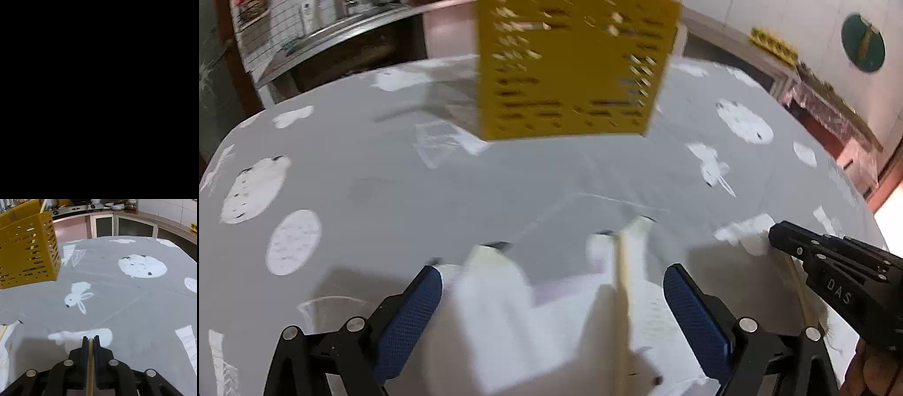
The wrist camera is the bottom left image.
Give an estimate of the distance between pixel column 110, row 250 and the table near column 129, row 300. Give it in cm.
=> 16.4 centimeters
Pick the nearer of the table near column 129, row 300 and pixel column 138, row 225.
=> The table near column 129, row 300
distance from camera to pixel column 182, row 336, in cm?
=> 13.0 centimeters
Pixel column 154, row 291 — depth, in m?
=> 0.190 meters
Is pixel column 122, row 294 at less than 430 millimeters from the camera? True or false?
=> True
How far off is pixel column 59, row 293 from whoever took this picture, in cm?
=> 19.1 centimeters
